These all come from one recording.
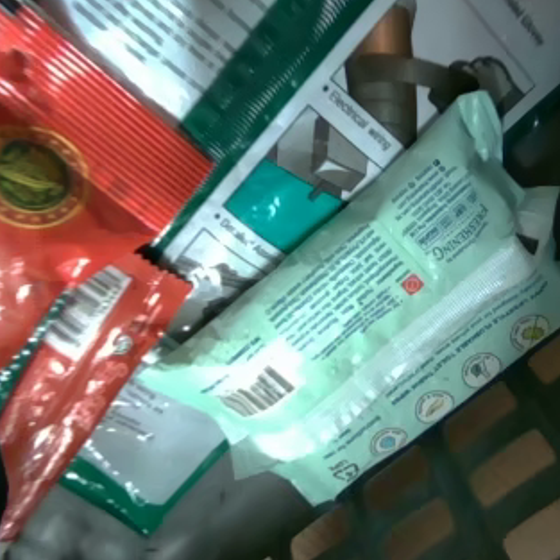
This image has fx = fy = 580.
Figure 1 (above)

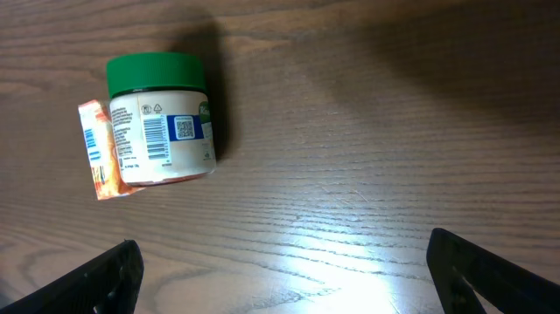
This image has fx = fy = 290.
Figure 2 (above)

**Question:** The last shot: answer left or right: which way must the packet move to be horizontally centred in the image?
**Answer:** right

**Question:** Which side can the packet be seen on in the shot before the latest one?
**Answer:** right

